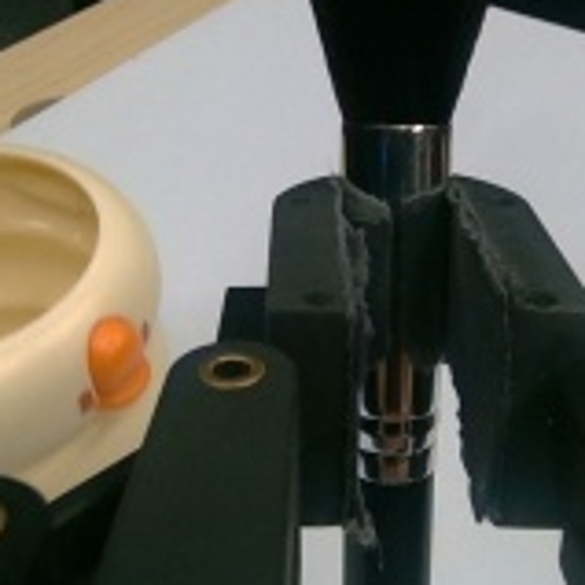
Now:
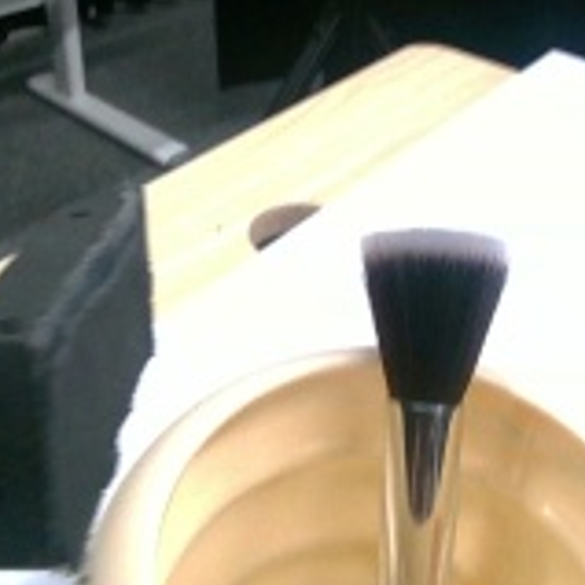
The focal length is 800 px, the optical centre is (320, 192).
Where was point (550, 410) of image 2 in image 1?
[73, 168]
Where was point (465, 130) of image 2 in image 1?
[211, 25]
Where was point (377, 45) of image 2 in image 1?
out of view
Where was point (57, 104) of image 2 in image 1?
out of view
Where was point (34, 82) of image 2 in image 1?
out of view
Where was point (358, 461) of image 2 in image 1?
out of view
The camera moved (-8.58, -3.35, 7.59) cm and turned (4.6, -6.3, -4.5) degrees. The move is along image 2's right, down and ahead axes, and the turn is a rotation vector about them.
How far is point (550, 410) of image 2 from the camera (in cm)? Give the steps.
Same point in image 1: (73, 168)
Lens distortion: small
Without the rotation = (73, 168) rotated by (-4.6, 6.3, 4.5) degrees = (167, 217)
Parallax in x = 167 - 550 = -383 px
Pixels from centre = 167 - 320 = -153 px
Depth = (focal length × move right - pixels from centre × move ahead) / parallax = (800 × (-8.58) - (-153) × 7.59) / (-383) = (-6864 - (-1161.27)) / (-383) = -5702.73 / (-383) = 14.9 cm
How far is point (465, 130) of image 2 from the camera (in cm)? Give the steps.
Same point in image 1: (211, 25)
Lens distortion: small
Without the rotation = (211, 25) rotated by (-4.6, 6.3, 4.5) degrees = (311, 88)
Parallax in x = 311 - 465 = -154 px
Pixels from centre = 311 - 320 = -9 px
Depth = (focal length × move right - pixels from centre × move ahead) / parallax = (800 × (-8.58) - (-9) × 7.59) / (-154) = (-6864 - (-68.31)) / (-154) = -6795.69 / (-154) = 44.1 cm
